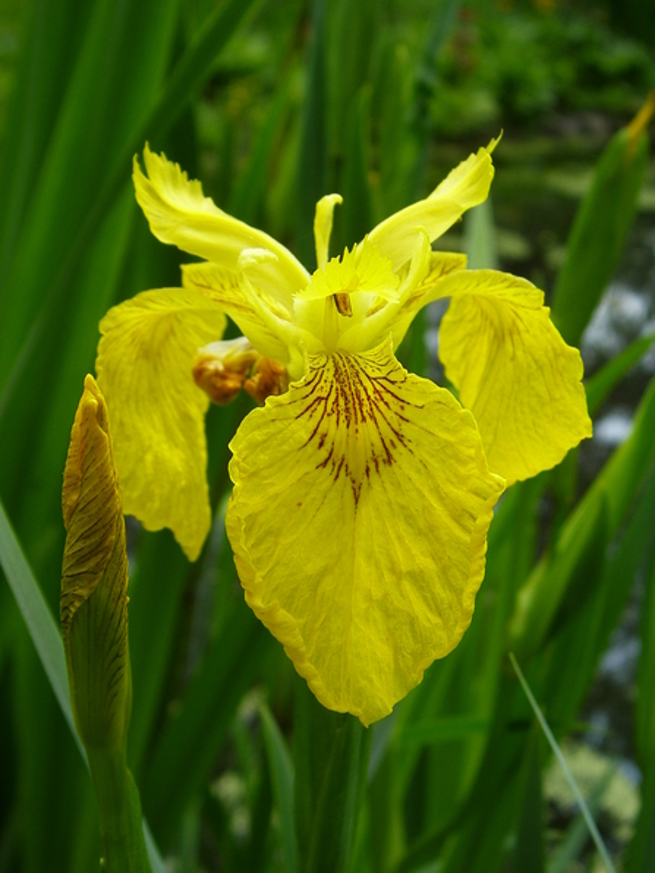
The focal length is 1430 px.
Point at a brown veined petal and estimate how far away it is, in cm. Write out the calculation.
Location: (362, 526)
Endpoints: (356, 356), (368, 722)
Size in pixels = √((368 - 356)² + (722 - 356)²) = 366 px
Physical size ≈ 5.6 cm
Distance = focal length × physical size / size in pixels = 1430 × 5.6 / 366 = 21.9 cm
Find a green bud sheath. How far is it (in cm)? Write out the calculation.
Location: (94, 582)
Endpoints: (88, 377), (106, 749)
Size in pixels = √((106 - 88)² + (749 - 377)²) = 372 px
Physical size ≈ 5.8 cm
Distance = focal length × physical size / size in pixels = 1430 × 5.8 / 372 = 22.3 cm
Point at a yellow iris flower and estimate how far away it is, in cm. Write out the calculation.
Location: (339, 424)
Endpoints: (145, 151), (444, 652)
Size in pixels = √((444 - 145)² + (652 - 151)²) = 583 px
Physical size ≈ 10.0 cm
Distance = focal length × physical size / size in pixels = 1430 × 10.0 / 583 = 24.5 cm
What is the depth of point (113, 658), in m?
0.225
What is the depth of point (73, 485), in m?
0.217
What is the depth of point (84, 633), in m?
0.221
